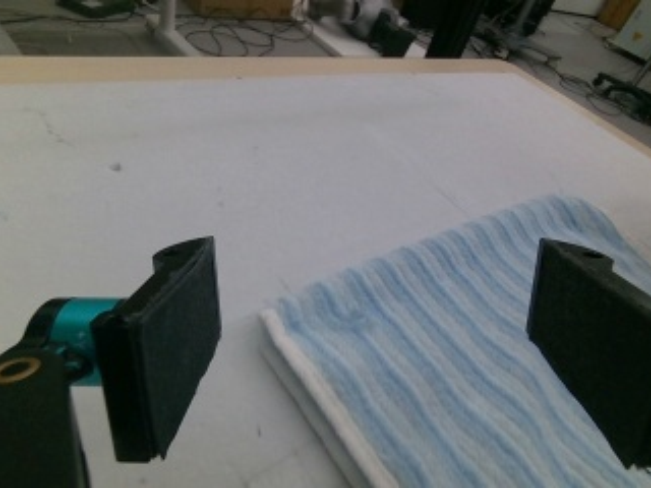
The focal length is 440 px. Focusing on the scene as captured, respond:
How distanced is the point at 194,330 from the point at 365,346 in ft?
0.392

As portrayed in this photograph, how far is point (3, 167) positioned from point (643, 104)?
3.640 m

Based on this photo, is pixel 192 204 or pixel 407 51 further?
pixel 407 51

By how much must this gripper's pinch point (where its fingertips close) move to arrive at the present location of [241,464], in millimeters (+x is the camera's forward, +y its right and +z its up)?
(33, -39, -66)

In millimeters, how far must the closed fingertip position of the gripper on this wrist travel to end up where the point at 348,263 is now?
116

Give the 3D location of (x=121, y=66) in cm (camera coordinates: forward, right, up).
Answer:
(31.6, -14.6, 12.7)

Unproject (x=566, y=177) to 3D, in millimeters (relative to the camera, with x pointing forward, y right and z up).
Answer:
(377, 209, 57)

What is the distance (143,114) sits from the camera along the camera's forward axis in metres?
0.277

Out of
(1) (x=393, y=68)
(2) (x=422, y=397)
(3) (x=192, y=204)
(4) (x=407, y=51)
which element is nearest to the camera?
(2) (x=422, y=397)

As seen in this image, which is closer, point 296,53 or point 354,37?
point 296,53

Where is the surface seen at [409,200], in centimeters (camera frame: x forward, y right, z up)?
(28.7, 5.5, 2.8)

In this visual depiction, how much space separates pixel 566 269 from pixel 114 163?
22.6 centimetres

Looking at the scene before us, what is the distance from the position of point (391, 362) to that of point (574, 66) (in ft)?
12.393

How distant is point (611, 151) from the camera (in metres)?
0.455

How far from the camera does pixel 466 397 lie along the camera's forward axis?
0.187m

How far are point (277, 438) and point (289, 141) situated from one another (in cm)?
20.0

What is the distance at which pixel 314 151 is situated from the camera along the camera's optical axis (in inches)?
11.73

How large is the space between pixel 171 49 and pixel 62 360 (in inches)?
76.87

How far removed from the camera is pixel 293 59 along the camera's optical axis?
407mm

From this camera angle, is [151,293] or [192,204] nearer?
[151,293]

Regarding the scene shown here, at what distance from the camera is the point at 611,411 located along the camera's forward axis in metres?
0.075

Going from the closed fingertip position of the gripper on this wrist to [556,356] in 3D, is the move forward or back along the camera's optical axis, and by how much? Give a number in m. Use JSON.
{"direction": "back", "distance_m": 0.021}

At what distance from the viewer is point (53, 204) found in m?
0.206

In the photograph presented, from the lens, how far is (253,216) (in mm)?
236

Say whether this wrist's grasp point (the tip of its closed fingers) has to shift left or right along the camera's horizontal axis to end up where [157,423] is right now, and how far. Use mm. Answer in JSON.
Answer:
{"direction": "left", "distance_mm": 38}

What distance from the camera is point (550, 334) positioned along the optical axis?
95 millimetres

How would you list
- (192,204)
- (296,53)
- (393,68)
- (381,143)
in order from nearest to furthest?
(192,204) → (381,143) → (393,68) → (296,53)
